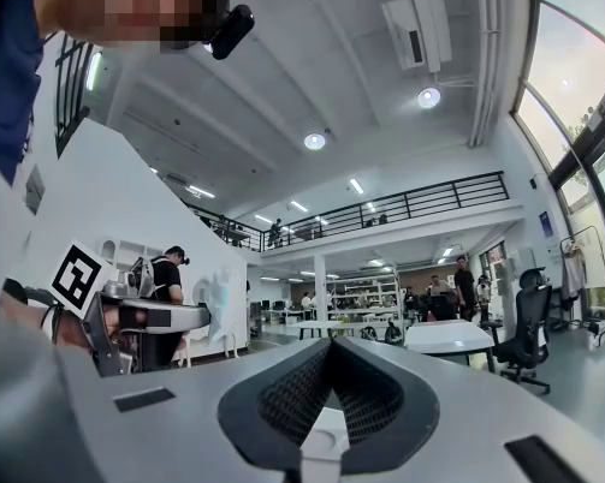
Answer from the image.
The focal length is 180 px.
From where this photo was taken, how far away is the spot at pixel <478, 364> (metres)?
1.383

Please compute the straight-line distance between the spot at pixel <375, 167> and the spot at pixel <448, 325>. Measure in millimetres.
4577

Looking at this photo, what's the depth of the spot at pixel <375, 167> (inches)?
187.8

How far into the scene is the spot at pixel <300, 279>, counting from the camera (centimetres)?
697.1

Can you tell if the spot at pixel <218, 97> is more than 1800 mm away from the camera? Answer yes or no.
Yes.

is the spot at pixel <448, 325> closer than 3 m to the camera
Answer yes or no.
Yes.

